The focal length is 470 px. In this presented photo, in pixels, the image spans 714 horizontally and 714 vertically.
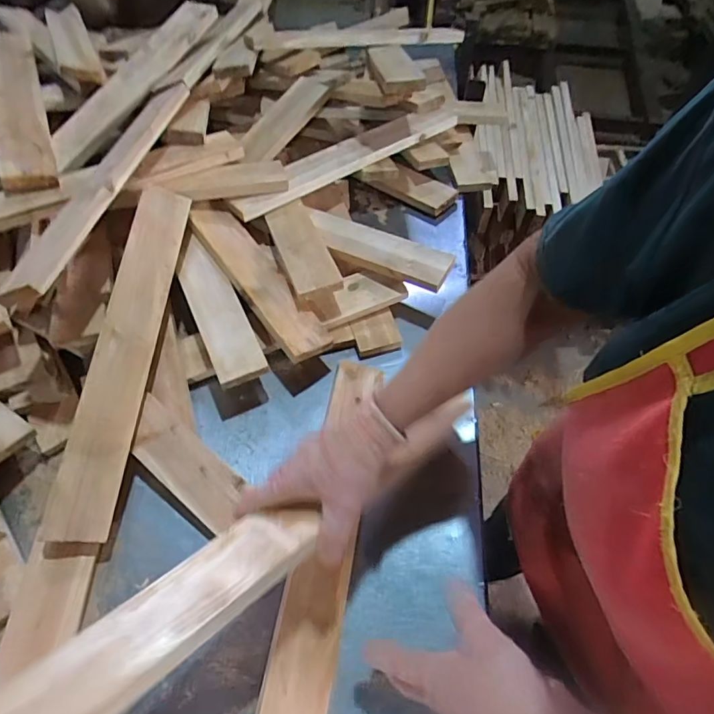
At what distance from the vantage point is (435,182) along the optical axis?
95.6 cm

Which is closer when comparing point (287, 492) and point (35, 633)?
point (287, 492)

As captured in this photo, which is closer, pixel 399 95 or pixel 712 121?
pixel 712 121

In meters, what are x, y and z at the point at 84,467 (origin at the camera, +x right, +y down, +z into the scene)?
(-0.328, 0.133, 0.557)

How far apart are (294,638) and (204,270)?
529mm

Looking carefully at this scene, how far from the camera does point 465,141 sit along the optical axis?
1.053 meters

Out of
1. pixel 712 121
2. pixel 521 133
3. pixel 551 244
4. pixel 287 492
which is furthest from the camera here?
pixel 521 133

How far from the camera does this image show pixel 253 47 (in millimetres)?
1013

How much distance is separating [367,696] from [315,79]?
39.41 inches

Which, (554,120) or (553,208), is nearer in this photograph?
(553,208)

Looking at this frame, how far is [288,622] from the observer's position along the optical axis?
1.609 feet

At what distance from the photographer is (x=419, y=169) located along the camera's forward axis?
0.951 meters

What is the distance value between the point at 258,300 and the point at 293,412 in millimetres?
171

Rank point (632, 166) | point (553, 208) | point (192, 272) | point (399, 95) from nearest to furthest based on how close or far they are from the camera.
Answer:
point (632, 166) < point (192, 272) < point (399, 95) < point (553, 208)

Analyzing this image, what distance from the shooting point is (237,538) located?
0.416 metres

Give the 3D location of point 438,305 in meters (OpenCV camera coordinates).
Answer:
(0.138, -0.087, 0.793)

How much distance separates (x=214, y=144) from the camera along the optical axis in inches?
32.13

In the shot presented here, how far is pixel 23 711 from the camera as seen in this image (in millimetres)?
296

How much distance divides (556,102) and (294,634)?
1467 mm

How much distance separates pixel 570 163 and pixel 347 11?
838 mm

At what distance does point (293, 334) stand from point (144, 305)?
0.211 metres

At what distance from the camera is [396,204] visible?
96.1cm

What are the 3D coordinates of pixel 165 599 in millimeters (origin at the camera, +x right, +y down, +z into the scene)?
(-152, 192, 366)
